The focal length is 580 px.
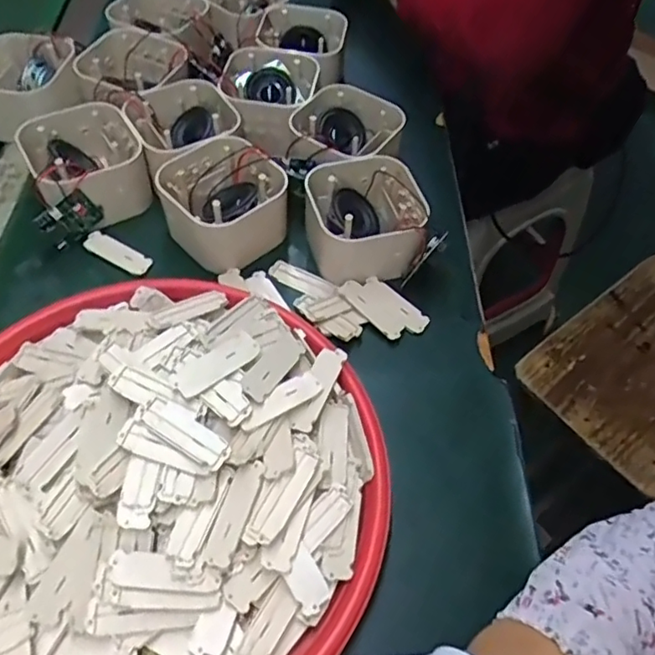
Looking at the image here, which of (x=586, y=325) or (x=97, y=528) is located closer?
(x=97, y=528)

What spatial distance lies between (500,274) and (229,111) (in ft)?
3.02

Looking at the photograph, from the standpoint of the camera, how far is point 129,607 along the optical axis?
1.030 ft

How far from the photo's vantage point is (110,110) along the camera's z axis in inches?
20.09

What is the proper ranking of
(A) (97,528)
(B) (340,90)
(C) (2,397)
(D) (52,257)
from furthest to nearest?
(B) (340,90) → (D) (52,257) → (C) (2,397) → (A) (97,528)

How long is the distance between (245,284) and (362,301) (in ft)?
0.31

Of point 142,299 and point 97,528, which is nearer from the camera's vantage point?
point 97,528

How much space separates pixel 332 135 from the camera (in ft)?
1.75

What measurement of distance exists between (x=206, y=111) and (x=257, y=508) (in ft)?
1.16

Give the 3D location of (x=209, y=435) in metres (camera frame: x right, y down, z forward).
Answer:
(-0.070, 0.064, 0.348)

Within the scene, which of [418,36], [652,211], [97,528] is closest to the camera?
[97,528]

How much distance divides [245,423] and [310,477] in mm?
52

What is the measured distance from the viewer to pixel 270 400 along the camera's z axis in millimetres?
368

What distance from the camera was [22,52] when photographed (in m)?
0.56

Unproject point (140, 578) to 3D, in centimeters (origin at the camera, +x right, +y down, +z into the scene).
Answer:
(-10.2, 13.7, 31.9)

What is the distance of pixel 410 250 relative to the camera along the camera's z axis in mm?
458

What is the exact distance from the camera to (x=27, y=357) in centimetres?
40.0

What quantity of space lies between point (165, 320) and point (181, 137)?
0.723ft

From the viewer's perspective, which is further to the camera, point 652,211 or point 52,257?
point 652,211

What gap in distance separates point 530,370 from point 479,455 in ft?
1.05

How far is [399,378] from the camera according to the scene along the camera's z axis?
0.44 metres

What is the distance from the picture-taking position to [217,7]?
0.60 meters

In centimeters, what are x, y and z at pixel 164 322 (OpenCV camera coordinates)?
(-11.0, -0.4, 39.3)
